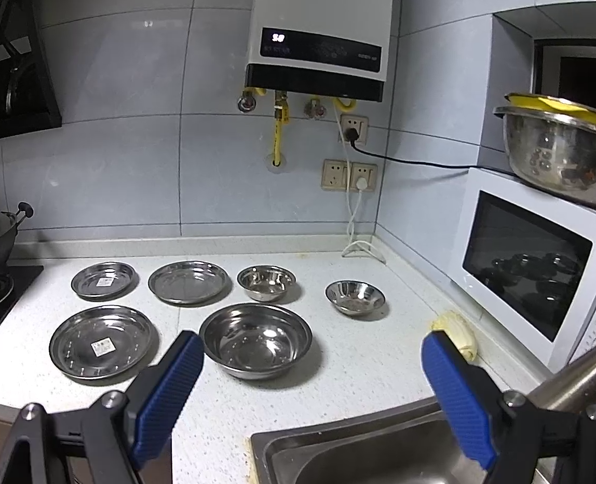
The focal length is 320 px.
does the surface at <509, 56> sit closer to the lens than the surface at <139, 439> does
No.
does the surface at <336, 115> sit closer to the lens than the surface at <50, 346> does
No.
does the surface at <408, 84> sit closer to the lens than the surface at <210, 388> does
No.
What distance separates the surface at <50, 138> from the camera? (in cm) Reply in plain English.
Its depth is about 66.5 cm.
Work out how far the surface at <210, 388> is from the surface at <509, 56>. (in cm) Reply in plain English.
84.6 cm or so.
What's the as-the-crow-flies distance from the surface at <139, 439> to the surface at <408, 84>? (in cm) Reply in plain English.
I'd say 90.5 cm.
